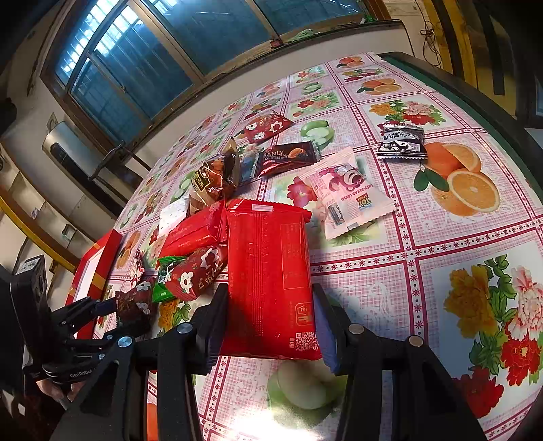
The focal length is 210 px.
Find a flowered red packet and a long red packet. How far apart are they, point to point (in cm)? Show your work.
Flowered red packet: pixel (263, 127), depth ≈ 29.2 cm
Long red packet: pixel (270, 322), depth ≈ 10.2 cm
Difference across the image ≈ 21.0 cm
Depth difference = 29.2 − 10.2 = 19.0 cm
Straight-line distance = √(difference across the image² + depth difference²) = √(21.0² + 19.0²) = 28.3 cm
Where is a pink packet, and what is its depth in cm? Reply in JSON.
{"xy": [351, 199], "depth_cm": 13.1}
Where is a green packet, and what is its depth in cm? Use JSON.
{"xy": [168, 262], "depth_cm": 20.6}
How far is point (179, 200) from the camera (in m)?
0.274
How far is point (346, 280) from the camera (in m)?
0.121
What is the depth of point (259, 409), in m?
0.092
